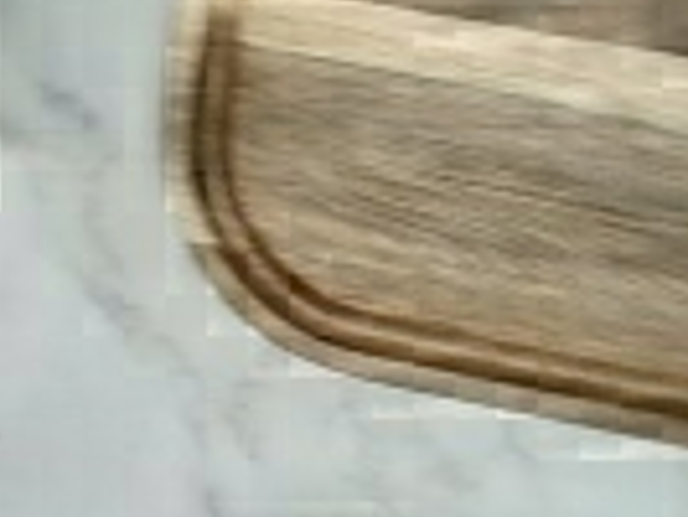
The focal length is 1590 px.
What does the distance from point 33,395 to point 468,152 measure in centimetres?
12.5

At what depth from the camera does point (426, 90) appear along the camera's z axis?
1.220ft

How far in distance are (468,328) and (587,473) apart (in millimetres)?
52

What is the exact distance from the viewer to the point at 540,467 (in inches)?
15.91

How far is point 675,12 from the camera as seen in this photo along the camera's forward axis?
0.37 m

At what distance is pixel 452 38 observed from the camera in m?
0.37

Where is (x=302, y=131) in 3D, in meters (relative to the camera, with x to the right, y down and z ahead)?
(-0.010, -0.030, 0.374)

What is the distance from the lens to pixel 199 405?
401 millimetres

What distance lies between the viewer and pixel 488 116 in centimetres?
37.3

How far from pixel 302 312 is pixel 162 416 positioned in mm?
48

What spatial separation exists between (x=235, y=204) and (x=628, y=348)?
0.10 meters

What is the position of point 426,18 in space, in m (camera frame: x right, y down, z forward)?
(0.019, -0.056, 0.369)

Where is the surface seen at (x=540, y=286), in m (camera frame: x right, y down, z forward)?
(0.046, 0.007, 0.381)

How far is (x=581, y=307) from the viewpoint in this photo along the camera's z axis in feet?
1.25

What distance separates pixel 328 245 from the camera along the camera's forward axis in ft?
1.24

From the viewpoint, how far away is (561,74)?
0.37 m

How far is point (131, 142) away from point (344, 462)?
9.6 cm
